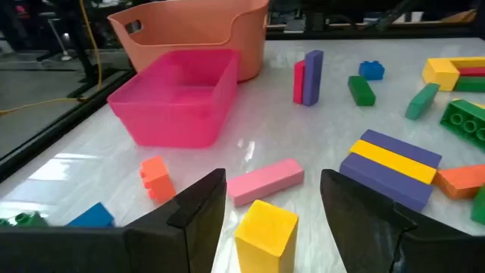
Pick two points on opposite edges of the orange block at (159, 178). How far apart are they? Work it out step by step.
Physical size: about 2.4 cm
Endpoints: (143, 185), (169, 175)
Size in the image = sqrt((169 - 143)^2 + (185 - 175)^2) = 28 px
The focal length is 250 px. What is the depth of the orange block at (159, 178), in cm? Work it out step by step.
Depth = focal length * physical size / size in the image = 250 * 2.4 / 28 = 21.4 cm
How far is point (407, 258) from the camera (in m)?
0.055
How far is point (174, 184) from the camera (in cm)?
26.0
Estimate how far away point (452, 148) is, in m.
0.272
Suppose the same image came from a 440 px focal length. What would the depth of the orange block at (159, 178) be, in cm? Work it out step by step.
Depth = focal length * physical size / size in the image = 440 * 2.4 / 28 = 37.7 cm
